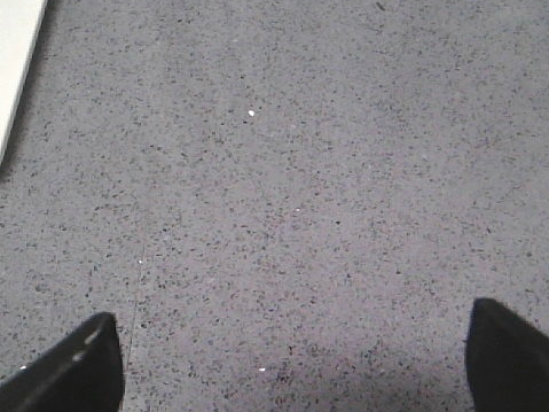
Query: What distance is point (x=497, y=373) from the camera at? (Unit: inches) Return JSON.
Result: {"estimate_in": 3.9}
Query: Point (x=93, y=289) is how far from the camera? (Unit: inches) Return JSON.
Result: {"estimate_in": 13.1}
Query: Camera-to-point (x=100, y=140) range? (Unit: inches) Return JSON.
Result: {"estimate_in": 15.2}
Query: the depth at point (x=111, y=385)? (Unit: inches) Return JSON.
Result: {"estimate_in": 4.2}
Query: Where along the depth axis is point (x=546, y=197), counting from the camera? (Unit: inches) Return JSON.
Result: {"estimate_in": 14.5}
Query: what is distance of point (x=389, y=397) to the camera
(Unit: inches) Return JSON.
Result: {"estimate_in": 12.0}
